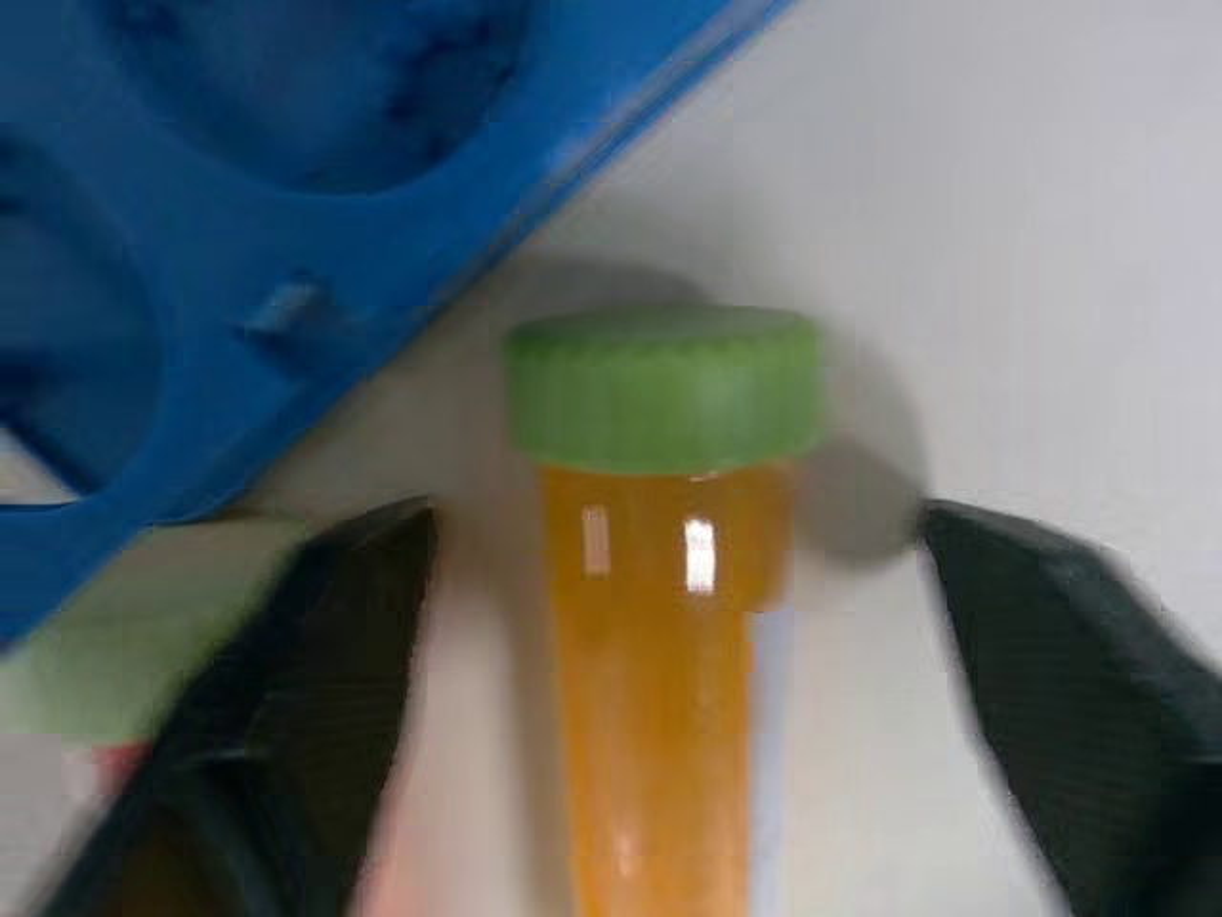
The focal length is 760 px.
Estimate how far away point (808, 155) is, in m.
0.089
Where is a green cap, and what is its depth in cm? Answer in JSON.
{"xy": [646, 390], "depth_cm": 7.1}
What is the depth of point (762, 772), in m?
0.109
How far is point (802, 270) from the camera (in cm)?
9.3
